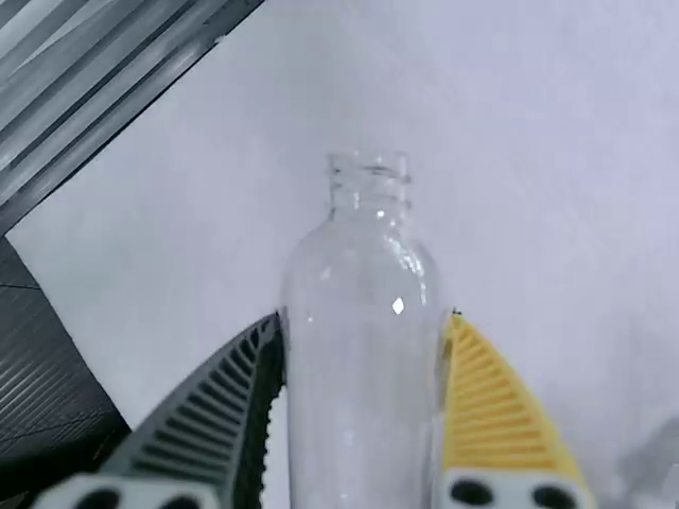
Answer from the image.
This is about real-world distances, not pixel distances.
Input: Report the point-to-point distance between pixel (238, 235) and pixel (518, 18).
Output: 9 in.
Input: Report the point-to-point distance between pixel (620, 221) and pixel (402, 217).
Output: 5 in.
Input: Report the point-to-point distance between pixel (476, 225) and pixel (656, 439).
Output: 6 in.
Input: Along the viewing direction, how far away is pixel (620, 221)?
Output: 11 in.
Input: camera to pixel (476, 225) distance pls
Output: 12 in.
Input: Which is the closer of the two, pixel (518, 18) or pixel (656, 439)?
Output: Pixel (656, 439).
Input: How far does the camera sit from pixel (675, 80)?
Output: 11 in.
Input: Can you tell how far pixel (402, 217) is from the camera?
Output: 12 in.
